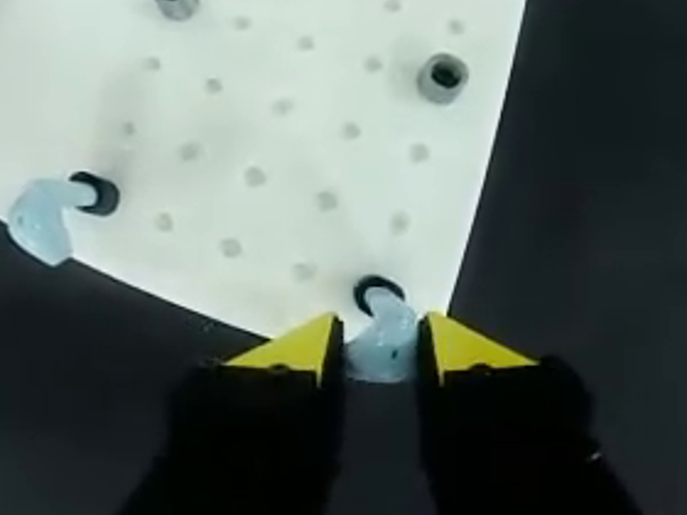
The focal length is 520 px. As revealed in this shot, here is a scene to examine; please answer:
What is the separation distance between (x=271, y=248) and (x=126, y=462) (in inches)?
3.27

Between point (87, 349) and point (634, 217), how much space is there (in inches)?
6.82

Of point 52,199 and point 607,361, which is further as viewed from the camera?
point 607,361

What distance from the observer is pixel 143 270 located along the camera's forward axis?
137 millimetres

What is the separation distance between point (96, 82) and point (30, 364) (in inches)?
3.51

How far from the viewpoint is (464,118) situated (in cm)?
14.1

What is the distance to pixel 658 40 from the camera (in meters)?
0.149

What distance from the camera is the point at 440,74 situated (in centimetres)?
13.4

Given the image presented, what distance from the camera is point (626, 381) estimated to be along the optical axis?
0.490ft

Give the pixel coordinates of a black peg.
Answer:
(361,290)

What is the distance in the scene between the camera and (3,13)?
0.132 meters

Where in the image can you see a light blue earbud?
[381, 342]

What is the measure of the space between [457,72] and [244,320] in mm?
88

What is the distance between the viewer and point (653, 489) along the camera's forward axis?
15.1cm

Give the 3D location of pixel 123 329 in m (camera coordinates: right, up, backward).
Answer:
(-0.063, -0.024, -0.141)

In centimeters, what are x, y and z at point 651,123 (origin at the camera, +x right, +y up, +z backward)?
(10.4, 4.1, -14.9)

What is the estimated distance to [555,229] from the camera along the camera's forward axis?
0.147 metres

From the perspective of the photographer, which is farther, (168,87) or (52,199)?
(168,87)
